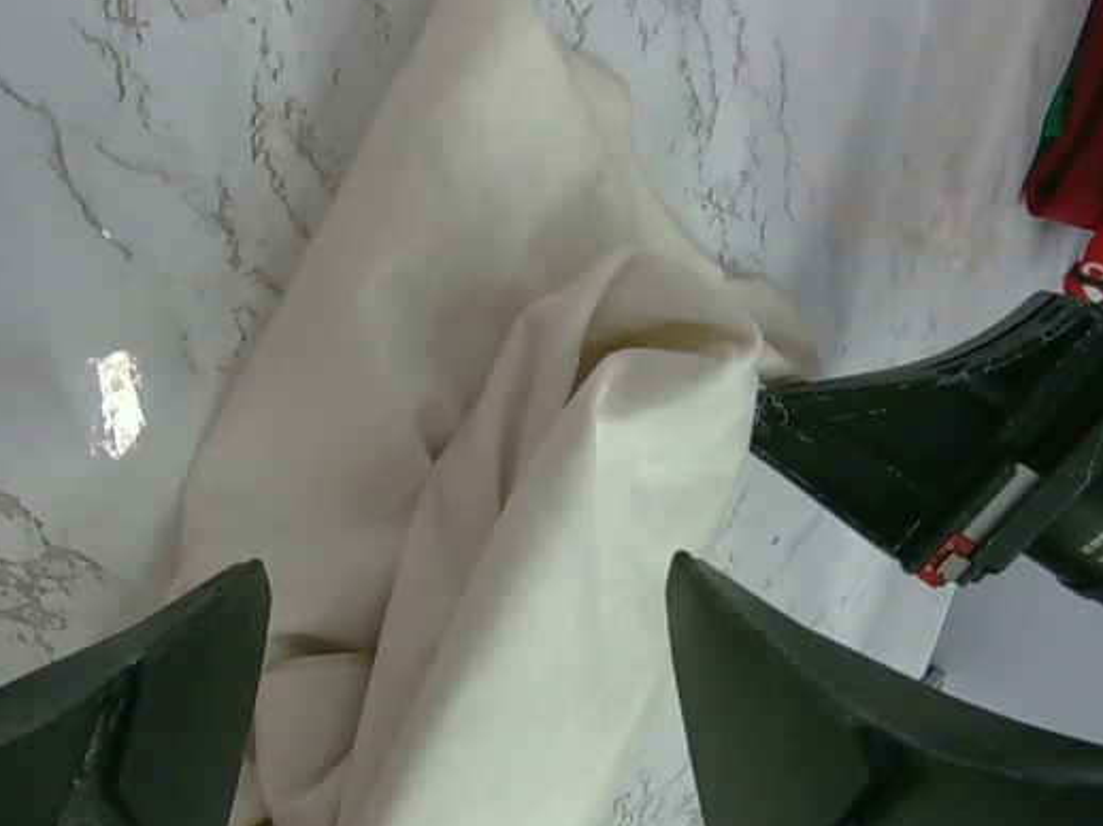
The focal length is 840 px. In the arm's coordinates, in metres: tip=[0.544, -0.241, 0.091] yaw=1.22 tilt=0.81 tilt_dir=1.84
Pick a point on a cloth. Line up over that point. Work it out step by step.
Cloth: at (482, 422)
Where the gripper would land: (270, 443)
Error right in the image: about 0.044 m
Error up in the image: about 0.002 m
Image right, in the arm's axes = (cos(yaw), sin(yaw)) = (cos(1.22), sin(1.22)) = (0.344, 0.939)
Image up, in the arm's axes = (-sin(yaw), cos(yaw)) = (-0.939, 0.344)
Move = error right * image right + error up * image up = 0.044 * (0.344, 0.939) + 0.002 * (-0.939, 0.344) = (0.013, 0.042) m
New position = tip + move = (0.544, -0.241) + (0.013, 0.042) = (0.557, -0.199) m
Distance to move = sqrt(0.013^2 + 0.042^2) = 0.044 m
Lined up before the move (within 0.02 m)? 0.044 >= 0.02, so no
